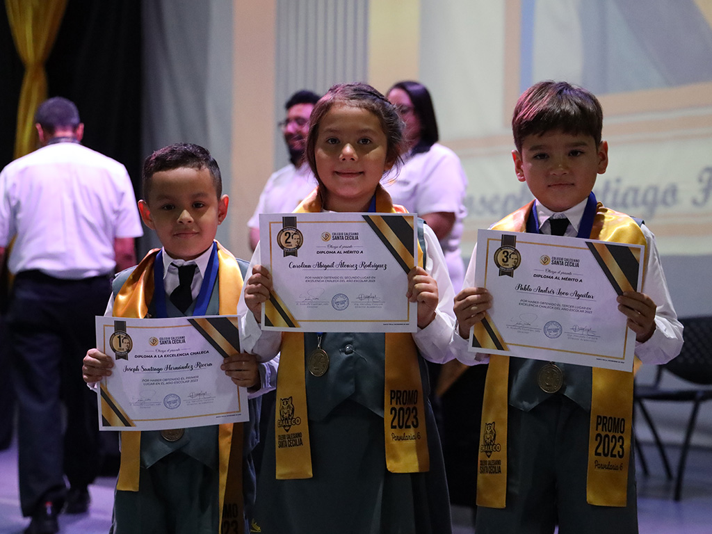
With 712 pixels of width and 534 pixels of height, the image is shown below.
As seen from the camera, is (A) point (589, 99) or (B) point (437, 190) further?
(B) point (437, 190)

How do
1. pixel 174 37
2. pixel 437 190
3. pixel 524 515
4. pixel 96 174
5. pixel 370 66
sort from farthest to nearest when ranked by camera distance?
pixel 174 37 → pixel 370 66 → pixel 96 174 → pixel 437 190 → pixel 524 515

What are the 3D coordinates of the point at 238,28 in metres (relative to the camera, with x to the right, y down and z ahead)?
(-0.87, -1.78, 5.82)

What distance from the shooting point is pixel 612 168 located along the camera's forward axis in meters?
4.44

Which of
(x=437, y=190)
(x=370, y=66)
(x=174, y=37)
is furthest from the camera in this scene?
(x=174, y=37)

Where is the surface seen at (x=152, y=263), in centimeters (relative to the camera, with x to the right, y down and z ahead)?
(-53, -1, 202)

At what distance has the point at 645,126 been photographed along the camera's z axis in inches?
172

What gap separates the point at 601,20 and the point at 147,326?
3.53m

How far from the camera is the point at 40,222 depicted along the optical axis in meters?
3.80

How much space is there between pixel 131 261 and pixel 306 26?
2361mm

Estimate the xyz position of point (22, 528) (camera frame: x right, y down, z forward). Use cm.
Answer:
(-152, 120, 357)

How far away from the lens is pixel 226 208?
2090 millimetres

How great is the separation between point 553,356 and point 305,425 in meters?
0.57

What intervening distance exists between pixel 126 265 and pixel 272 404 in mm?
2029

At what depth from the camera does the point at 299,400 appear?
5.80ft

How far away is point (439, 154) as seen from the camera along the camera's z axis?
10.9 feet

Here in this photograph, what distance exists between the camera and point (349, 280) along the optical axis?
1715mm

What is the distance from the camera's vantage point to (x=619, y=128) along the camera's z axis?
4441 millimetres

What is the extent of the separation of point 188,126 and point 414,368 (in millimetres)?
4786

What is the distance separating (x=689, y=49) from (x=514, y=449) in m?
3.28

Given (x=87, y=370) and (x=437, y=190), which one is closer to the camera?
(x=87, y=370)

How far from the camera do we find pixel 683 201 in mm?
4293

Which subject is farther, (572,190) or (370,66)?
(370,66)
